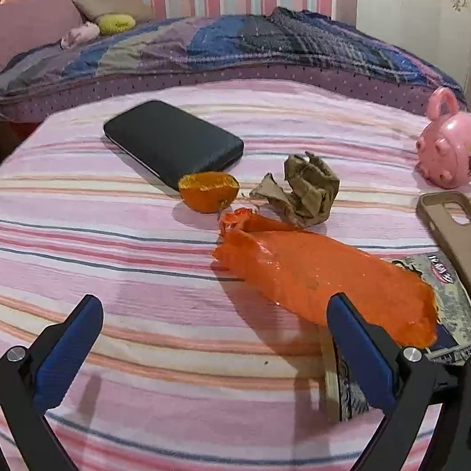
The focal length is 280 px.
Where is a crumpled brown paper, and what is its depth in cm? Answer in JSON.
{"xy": [302, 191], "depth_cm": 17.0}
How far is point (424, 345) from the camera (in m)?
0.094
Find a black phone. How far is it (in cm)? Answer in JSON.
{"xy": [173, 142], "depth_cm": 24.9}
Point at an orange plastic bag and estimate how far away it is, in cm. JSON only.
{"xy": [325, 277], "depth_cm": 13.5}
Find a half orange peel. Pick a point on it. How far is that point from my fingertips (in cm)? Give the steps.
Where the fingertips would meet: pixel (212, 292), depth ~ 13.1 cm
Half orange peel: pixel (208, 192), depth ~ 19.1 cm
Forward = object depth - fingertip depth = 19.1 - 13.1 = 6.0 cm
Right of the fingertips ~ -0.3 cm
Down from the fingertips ~ -5.5 cm
Total distance = sqrt(forward**2 + right**2 + down**2) = sqrt(6.0**2 + (-0.3)**2 + (-5.5)**2) = 8.1 cm
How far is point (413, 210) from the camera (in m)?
0.193
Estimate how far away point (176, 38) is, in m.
0.795
